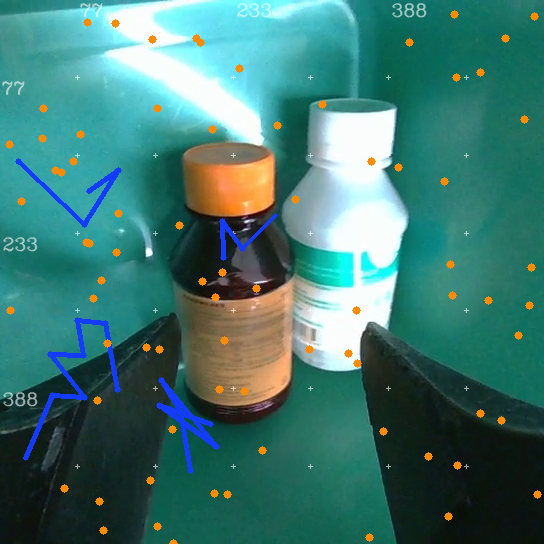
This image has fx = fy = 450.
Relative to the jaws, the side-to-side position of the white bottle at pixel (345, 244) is 1.0 inches right.
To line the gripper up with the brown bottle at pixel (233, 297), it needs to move 0.4 inches left.
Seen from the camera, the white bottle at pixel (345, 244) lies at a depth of 5.9 inches.
